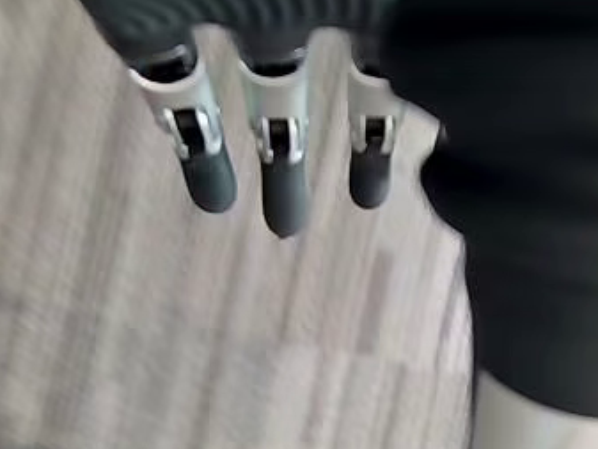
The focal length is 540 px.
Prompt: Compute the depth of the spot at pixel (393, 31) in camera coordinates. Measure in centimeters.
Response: 6.9cm.

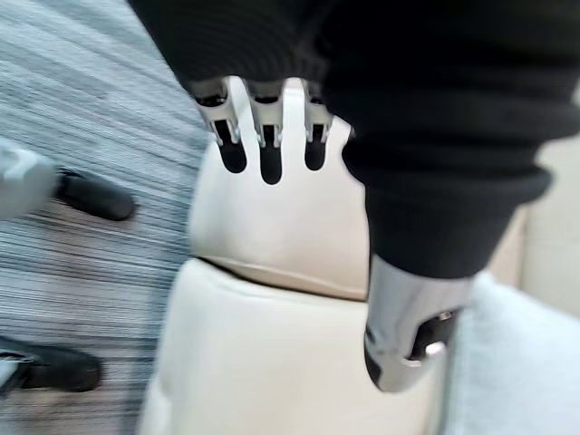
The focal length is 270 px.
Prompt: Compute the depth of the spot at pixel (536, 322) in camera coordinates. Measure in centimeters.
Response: 37.1cm.

